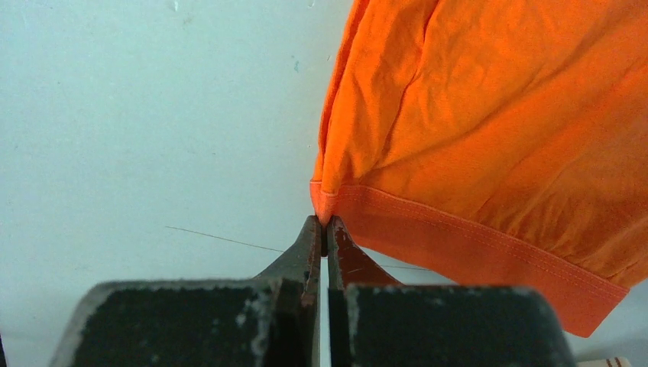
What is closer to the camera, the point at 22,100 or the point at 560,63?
the point at 560,63

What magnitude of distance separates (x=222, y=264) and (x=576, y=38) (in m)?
0.183

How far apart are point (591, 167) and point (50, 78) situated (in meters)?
0.234

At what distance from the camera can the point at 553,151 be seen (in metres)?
0.133

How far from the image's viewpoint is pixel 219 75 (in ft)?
0.461

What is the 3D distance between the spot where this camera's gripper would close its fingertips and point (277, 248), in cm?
3.6

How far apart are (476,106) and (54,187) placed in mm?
198

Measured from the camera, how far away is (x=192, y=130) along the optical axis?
0.489 ft

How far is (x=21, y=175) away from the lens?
6.21 inches

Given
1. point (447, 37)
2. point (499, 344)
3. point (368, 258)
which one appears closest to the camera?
point (499, 344)

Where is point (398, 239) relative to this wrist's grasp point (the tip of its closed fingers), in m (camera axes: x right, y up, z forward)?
(0.034, -0.008, 0.004)

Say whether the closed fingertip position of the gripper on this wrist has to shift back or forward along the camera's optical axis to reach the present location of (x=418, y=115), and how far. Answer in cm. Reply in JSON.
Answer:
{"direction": "back", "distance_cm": 2.0}

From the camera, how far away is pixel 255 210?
0.531ft

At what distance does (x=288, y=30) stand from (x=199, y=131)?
5.9cm

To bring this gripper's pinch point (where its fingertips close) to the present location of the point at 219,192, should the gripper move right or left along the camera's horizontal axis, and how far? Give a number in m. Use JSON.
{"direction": "left", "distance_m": 0.051}

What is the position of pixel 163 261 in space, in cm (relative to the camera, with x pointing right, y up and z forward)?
(-8.7, -4.1, 17.3)

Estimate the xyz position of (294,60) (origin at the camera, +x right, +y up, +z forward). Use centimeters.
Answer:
(-1.3, 5.3, 13.8)

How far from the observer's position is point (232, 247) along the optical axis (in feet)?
0.556

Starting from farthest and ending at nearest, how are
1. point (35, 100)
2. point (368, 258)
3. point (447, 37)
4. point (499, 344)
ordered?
point (35, 100), point (447, 37), point (368, 258), point (499, 344)

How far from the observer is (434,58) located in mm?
124

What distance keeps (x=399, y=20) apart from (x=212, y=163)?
101mm

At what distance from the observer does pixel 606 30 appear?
0.391 feet

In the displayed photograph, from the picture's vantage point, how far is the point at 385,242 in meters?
0.155

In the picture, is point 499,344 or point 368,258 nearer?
point 499,344

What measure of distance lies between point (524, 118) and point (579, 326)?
0.364 feet

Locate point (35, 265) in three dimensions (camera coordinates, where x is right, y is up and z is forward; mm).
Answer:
(-157, -44, 175)

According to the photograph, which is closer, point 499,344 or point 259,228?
point 499,344
